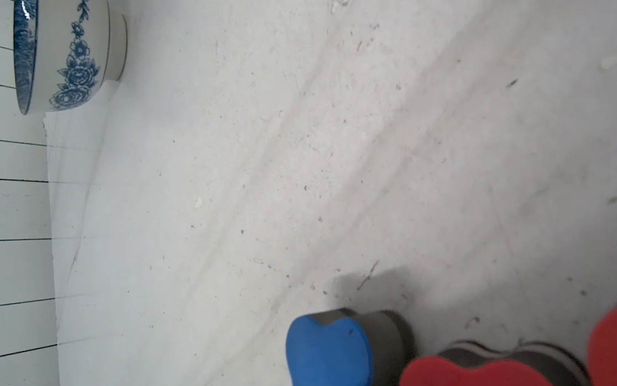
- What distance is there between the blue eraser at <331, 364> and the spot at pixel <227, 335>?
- approximately 10.7 cm
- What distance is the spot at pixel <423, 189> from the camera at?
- approximately 10.4 cm
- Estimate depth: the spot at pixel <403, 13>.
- approximately 11.2 cm
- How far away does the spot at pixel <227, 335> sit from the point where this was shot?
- approximately 18.7 cm
